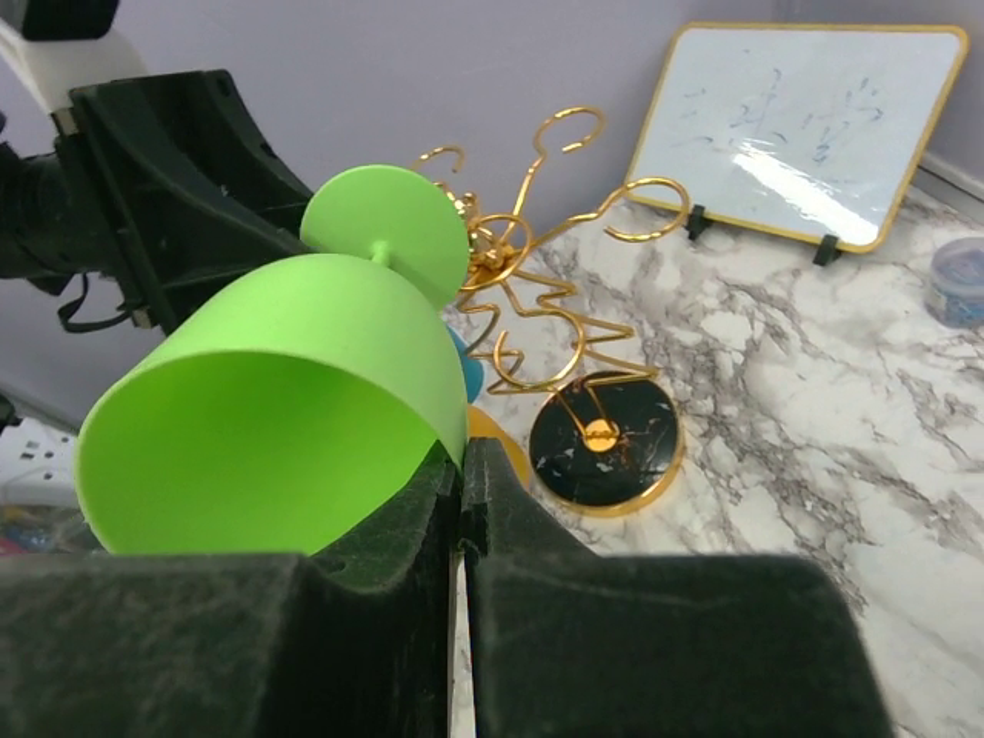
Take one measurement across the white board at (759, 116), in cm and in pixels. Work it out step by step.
Physical size ≈ 29.4 cm
Opposite edges: (654, 96), (923, 148)
Size in pixels = √((923 - 654)² + (148 - 96)²) = 274 px
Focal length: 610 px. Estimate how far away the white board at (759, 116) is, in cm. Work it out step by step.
Depth = focal length × physical size / size in pixels = 610 × 29.4 / 274 = 65.5 cm
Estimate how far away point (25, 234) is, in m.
0.275
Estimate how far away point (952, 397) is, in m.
0.504
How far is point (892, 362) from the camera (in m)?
0.541
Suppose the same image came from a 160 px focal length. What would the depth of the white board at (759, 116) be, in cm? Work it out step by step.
Depth = focal length × physical size / size in pixels = 160 × 29.4 / 274 = 17.2 cm
